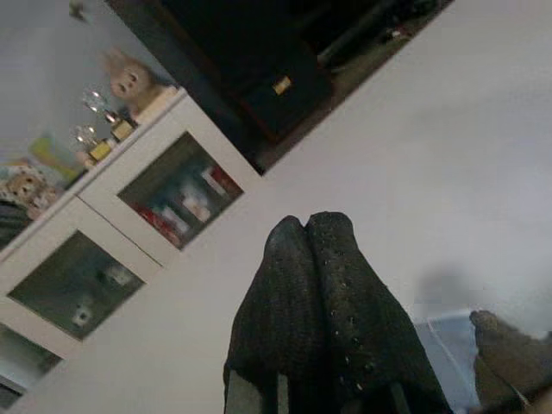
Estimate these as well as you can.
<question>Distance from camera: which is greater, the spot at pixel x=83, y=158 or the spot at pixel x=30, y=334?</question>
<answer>spot at pixel x=83, y=158</answer>
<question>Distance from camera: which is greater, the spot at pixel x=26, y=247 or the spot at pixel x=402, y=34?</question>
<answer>spot at pixel x=402, y=34</answer>
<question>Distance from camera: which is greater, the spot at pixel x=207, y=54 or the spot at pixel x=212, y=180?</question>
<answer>spot at pixel x=212, y=180</answer>
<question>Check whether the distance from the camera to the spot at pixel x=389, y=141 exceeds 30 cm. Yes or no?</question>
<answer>Yes</answer>
